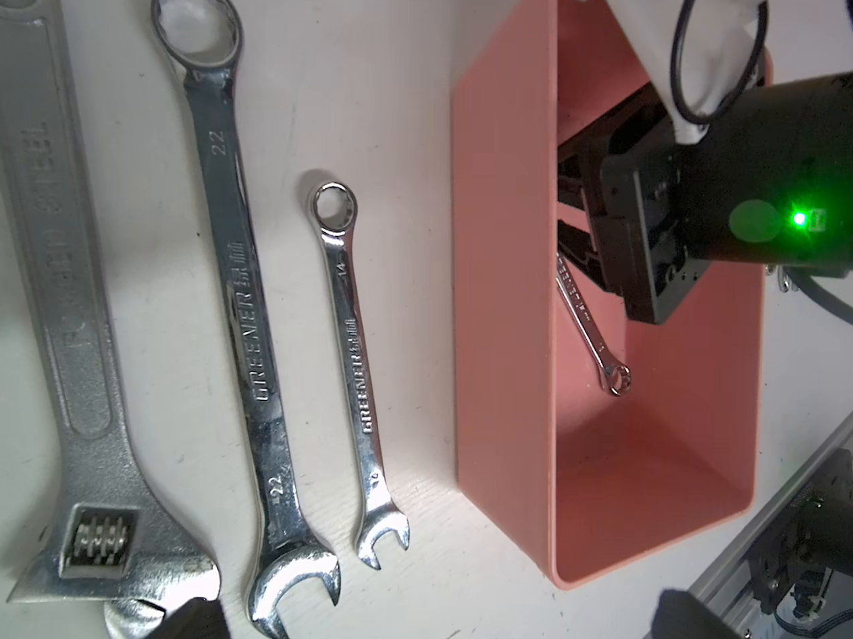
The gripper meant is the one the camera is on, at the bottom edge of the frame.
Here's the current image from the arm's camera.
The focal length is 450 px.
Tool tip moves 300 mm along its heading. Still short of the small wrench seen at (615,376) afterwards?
No
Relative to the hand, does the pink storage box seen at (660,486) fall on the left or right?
The pink storage box? right.
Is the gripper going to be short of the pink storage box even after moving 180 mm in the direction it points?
No
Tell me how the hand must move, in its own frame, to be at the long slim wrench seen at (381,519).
You'd move 32 mm to the left, 83 mm down and 107 mm forward.
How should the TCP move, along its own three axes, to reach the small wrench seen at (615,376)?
Using the gripper's own axes, the move from the fingertips to the small wrench seen at (615,376) is 114 mm to the right, 58 mm down and 202 mm forward.
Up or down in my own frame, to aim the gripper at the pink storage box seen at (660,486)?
For pointing at the pink storage box seen at (660,486), the required vertical shift in the gripper frame is down.
